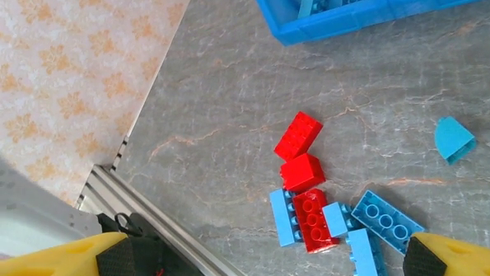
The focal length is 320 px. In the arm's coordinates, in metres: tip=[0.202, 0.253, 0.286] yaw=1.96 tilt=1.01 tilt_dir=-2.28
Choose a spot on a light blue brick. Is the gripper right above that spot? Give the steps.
Light blue brick: at (341, 222)
Spot straight below the gripper: (440, 256)
Offset right in the picture ~ -0.080 m
Offset up in the picture ~ 0.033 m
Picture right, in the arm's axes = (cos(yaw), sin(yaw)) = (cos(1.96), sin(1.96)) = (-0.379, 0.925)
Picture up, in the arm's axes = (-sin(yaw), cos(yaw)) = (-0.925, -0.379)
Move = offset right * picture right + offset up * picture up = -0.080 * (-0.379, 0.925) + 0.033 * (-0.925, -0.379) = (0.000, -0.087) m
Goal = tip + move = (0.202, 0.253) + (0.000, -0.087) = (0.202, 0.166) m
Distance to move = sqrt(0.000**2 + (-0.087)**2) = 0.087 m
Lined up (within 0.02 m)? 0.087 >= 0.02, so no
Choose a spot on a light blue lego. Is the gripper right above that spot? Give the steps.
Light blue lego: at (374, 212)
Spot straight below the gripper: (440, 256)
Offset right in the picture ~ -0.052 m
Offset up in the picture ~ 0.042 m
Picture right, in the arm's axes = (cos(yaw), sin(yaw)) = (cos(1.96), sin(1.96)) = (-0.379, 0.925)
Picture up, in the arm's axes = (-sin(yaw), cos(yaw)) = (-0.925, -0.379)
Move = offset right * picture right + offset up * picture up = -0.052 * (-0.379, 0.925) + 0.042 * (-0.925, -0.379) = (-0.019, -0.064) m
Goal = tip + move = (0.202, 0.253) + (-0.019, -0.064) = (0.183, 0.189) m
Distance to move = sqrt((-0.019)**2 + (-0.064)**2) = 0.067 m
Lined up (within 0.02 m)? 0.067 >= 0.02, so no
